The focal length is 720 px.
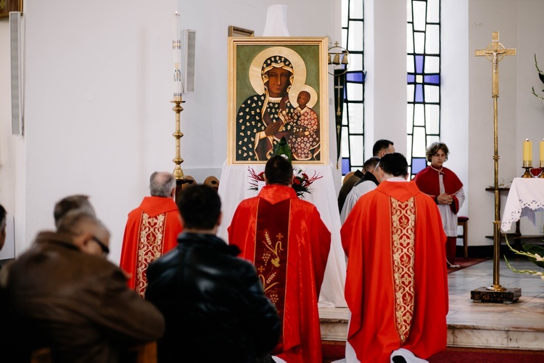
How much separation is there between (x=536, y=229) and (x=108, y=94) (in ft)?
24.9

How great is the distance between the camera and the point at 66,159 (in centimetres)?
723

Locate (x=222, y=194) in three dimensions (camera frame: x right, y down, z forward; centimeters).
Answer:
(-47, 13, 676)

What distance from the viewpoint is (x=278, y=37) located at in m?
6.89

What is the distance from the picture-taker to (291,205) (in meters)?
5.39

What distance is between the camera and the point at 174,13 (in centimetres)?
754

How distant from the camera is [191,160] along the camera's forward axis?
8055mm

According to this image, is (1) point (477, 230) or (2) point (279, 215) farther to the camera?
(1) point (477, 230)

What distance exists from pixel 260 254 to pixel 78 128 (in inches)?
110

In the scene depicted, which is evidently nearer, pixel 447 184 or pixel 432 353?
pixel 432 353

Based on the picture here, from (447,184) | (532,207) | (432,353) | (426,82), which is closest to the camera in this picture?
(432,353)

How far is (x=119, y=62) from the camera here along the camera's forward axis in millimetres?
7426

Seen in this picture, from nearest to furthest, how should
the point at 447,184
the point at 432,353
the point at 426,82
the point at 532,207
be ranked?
the point at 432,353 → the point at 532,207 → the point at 447,184 → the point at 426,82

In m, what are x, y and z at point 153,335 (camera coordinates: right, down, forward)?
(-0.43, 0.55, 2.57)

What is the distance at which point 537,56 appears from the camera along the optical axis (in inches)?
467

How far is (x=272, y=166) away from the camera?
17.0ft

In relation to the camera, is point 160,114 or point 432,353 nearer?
point 432,353

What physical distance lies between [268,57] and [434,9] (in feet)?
23.0

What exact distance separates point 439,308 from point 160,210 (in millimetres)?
2228

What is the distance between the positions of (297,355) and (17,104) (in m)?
3.77

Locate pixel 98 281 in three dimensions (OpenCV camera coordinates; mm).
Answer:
(-592, 340, 2445)

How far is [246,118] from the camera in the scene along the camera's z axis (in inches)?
272

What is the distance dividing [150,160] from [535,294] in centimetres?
439
